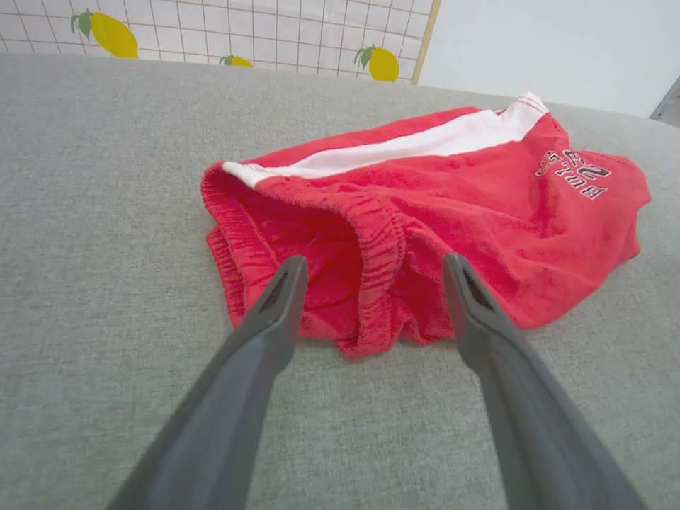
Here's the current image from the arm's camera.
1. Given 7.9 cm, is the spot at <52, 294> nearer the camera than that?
No.
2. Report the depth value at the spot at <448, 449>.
13.6 cm.
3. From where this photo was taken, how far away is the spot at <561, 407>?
Roughly 5.9 cm from the viewpoint.
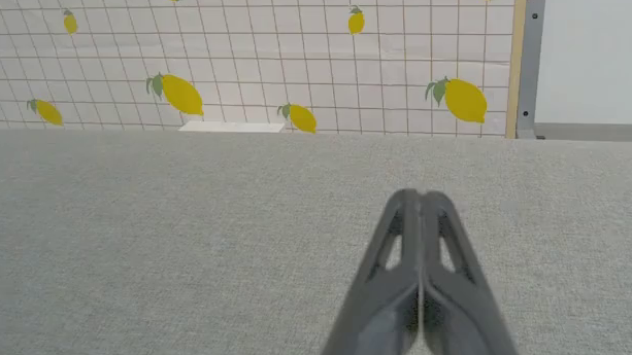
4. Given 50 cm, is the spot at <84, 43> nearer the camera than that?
No.
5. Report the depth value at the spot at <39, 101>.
121.7 cm.
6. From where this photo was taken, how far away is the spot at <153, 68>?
Roughly 109.1 cm from the viewpoint.
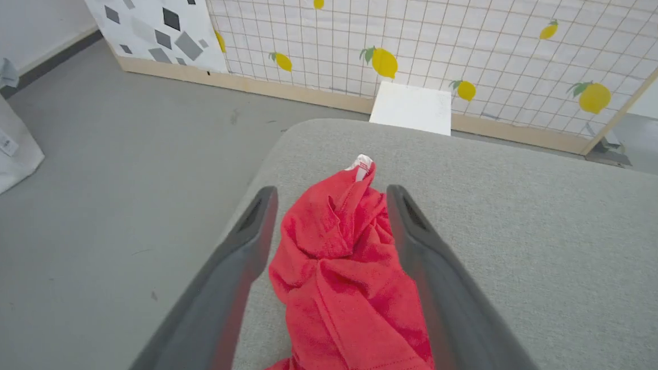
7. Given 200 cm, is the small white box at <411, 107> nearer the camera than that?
Yes.
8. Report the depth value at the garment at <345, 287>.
20.2 cm.
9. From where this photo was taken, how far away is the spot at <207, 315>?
Roughly 6.2 cm from the viewpoint.
